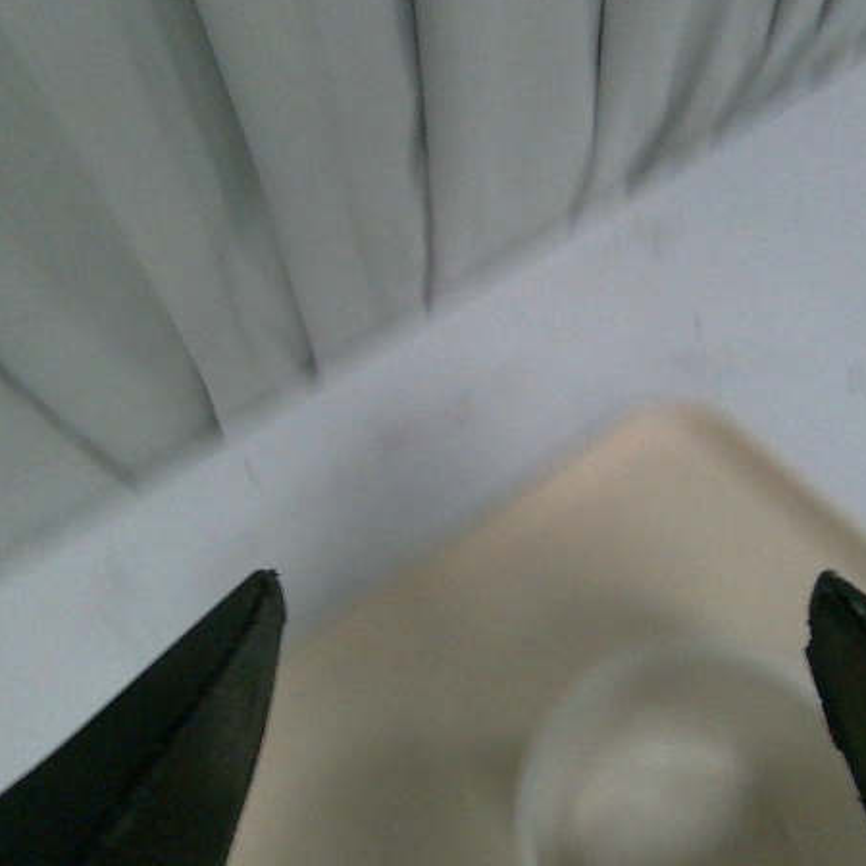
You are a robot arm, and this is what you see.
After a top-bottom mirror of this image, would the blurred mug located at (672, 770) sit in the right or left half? right
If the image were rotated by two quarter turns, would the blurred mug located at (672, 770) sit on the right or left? left
